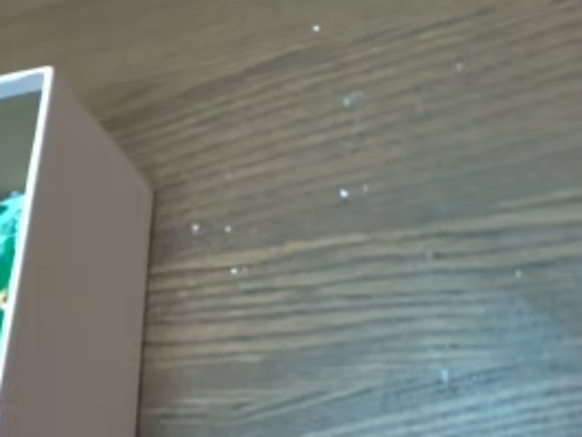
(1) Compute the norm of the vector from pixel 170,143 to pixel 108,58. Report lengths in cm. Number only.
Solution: 9
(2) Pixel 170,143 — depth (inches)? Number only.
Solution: 15
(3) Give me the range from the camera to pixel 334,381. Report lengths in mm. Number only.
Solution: 301
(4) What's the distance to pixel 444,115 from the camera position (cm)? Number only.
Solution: 35
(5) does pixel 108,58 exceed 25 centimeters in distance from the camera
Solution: Yes
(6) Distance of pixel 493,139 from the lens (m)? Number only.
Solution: 0.34
